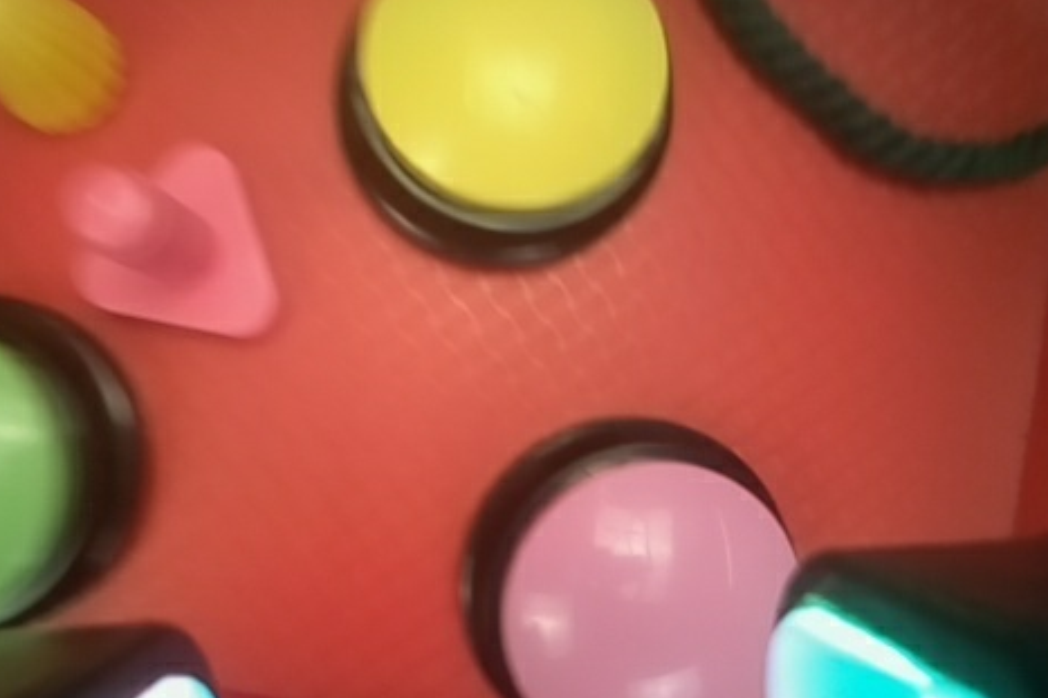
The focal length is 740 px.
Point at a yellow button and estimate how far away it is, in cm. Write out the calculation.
Pixel: (510, 61)
Edge pixels: (357, 63), (667, 63)
Span in pixels = 667 − 357 = 310 px
True span ≈ 7.0 cm
Depth = focal length × true span / span in pixels = 740 × 7.0 / 310 = 16.7 cm
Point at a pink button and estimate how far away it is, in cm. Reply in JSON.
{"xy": [649, 573], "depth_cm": 16.7}
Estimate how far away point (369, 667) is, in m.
0.20
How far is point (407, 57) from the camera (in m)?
0.16
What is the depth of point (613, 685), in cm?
16.7
